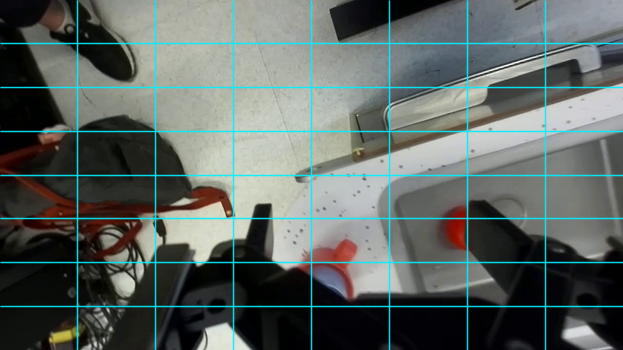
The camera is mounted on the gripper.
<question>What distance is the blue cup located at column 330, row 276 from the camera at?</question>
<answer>11.7 inches.</answer>
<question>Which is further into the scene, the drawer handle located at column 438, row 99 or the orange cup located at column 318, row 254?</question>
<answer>The drawer handle.</answer>
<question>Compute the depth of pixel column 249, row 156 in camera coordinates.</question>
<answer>35.2 inches.</answer>
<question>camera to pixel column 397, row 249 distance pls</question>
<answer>13.3 inches.</answer>
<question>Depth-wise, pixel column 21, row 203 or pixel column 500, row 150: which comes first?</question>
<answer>Pixel column 500, row 150.</answer>
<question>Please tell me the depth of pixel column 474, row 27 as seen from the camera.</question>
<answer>30.5 inches.</answer>
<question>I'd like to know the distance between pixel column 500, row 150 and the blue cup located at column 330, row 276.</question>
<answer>6.9 inches.</answer>
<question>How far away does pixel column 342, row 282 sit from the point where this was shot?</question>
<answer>11.7 inches.</answer>
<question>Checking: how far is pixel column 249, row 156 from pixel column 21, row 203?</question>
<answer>17.8 inches.</answer>
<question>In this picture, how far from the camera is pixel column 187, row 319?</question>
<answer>4.1 inches.</answer>
